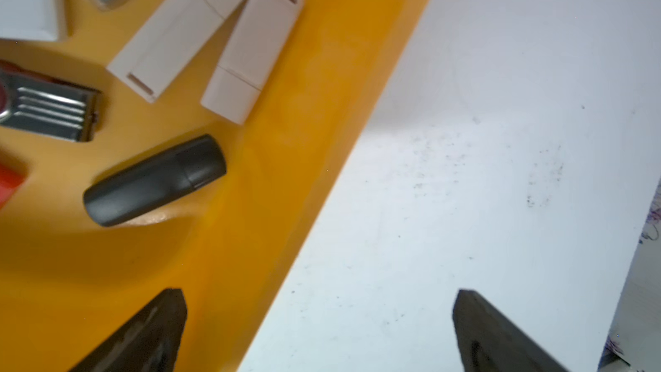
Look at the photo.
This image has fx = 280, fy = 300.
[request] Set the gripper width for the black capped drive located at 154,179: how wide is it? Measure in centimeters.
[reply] It measures about 2 centimeters.
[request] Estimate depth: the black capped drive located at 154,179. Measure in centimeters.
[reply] The black capped drive located at 154,179 sits about 11 centimeters away.
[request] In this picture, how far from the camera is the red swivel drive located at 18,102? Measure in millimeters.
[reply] The camera is 92 millimeters from the red swivel drive located at 18,102.
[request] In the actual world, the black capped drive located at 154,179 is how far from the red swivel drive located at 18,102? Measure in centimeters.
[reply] Looks like 5 centimeters.
